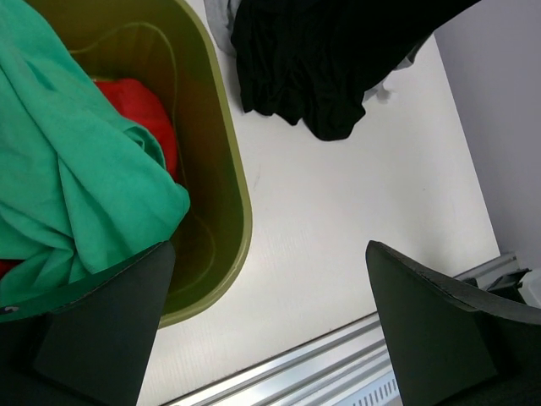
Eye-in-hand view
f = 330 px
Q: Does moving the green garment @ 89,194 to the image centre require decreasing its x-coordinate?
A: no
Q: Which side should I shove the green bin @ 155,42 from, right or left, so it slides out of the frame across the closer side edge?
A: right
